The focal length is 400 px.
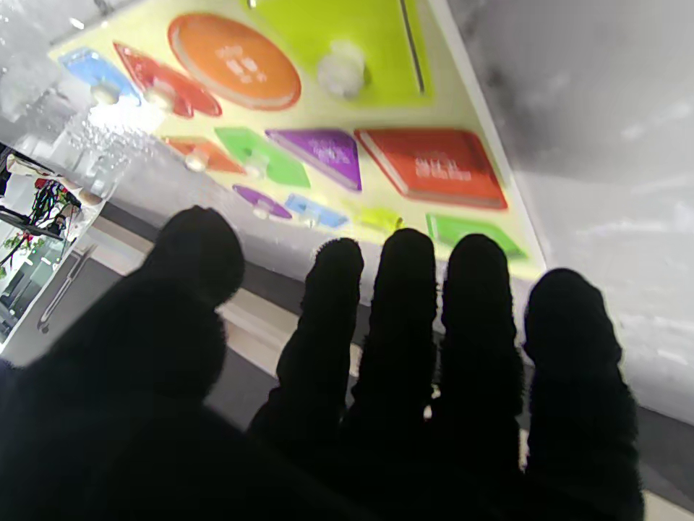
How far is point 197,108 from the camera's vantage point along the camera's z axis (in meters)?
0.185

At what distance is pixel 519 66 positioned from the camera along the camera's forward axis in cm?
9.5

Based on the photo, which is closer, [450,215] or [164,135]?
[450,215]

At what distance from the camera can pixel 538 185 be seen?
5.36 inches

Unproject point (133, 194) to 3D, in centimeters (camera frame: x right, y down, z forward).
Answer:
(-29.1, -9.0, 53.0)

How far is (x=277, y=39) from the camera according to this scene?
0.117 metres

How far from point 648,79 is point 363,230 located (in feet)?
0.591

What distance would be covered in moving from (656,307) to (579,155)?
0.378 feet

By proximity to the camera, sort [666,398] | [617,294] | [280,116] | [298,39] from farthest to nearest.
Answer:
[666,398] > [617,294] > [280,116] > [298,39]

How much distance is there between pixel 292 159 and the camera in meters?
0.195

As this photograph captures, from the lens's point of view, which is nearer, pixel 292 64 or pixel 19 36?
pixel 292 64

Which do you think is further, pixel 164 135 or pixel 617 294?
pixel 164 135

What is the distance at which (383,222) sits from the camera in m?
0.225

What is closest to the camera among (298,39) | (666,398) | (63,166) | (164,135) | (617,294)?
(298,39)

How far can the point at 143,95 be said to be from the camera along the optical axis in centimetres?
19.2

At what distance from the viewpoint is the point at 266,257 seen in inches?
23.50

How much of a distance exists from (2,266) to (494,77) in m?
3.788

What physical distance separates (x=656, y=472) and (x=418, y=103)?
0.478 metres

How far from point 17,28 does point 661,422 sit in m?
0.609

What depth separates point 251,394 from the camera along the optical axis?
2.141 feet

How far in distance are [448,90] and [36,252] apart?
11.966 ft

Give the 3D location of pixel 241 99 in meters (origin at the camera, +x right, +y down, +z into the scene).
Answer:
(-0.043, -0.066, 0.160)

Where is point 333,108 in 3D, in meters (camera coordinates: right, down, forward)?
(-0.005, -0.053, 0.138)
